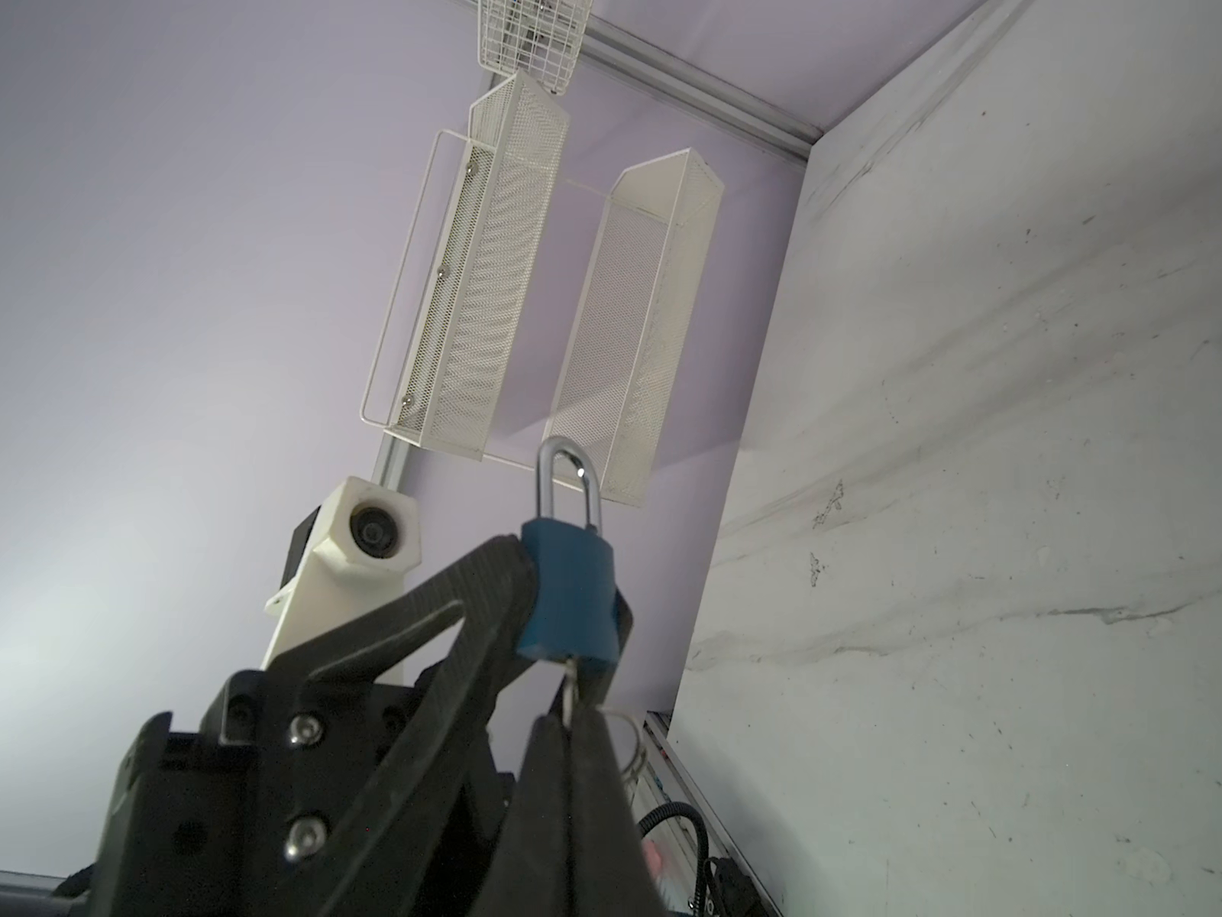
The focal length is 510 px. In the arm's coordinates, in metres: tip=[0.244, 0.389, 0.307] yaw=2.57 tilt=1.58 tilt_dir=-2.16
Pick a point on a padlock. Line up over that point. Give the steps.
Padlock: at (567, 591)
Spot straight below the gripper: (559, 737)
Offset right in the image ≈ 0.016 m
Offset up in the image ≈ 0.018 m
Image right, in the arm's axes = (cos(yaw), sin(yaw)) = (cos(2.57), sin(2.57)) = (-0.841, 0.541)
Image up, in the arm's axes = (-sin(yaw), cos(yaw)) = (-0.541, -0.841)
Move = offset right × image right + offset up × image up = 0.016 × (-0.841, 0.541) + 0.018 × (-0.541, -0.841) = (-0.023, -0.006) m
Goal = tip + move = (0.244, 0.389) + (-0.023, -0.006) = (0.221, 0.383) m
Distance to move = √((-0.023)² + (-0.006)²) = 0.024 m
Already lined up (within 0.02 m)? 0.024 ≥ 0.02, so no
